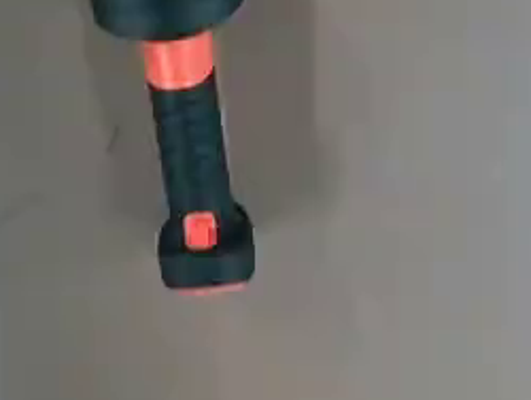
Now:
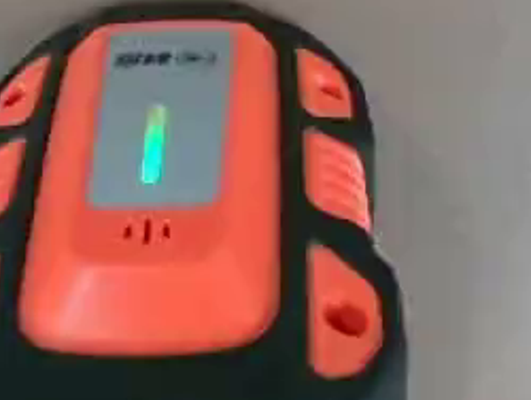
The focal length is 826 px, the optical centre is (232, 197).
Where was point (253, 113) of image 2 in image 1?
out of view
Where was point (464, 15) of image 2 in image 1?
out of view
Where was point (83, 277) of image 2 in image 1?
out of view
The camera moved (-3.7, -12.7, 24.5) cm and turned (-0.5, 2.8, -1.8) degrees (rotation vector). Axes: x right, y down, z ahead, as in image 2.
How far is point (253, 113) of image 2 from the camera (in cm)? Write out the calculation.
Match in image 1: out of view, so can't triangulate
Estimated depth: about 13.3 cm
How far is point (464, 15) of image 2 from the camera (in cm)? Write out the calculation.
Match in image 1: out of view, so can't triangulate
Estimated depth: about 16.3 cm
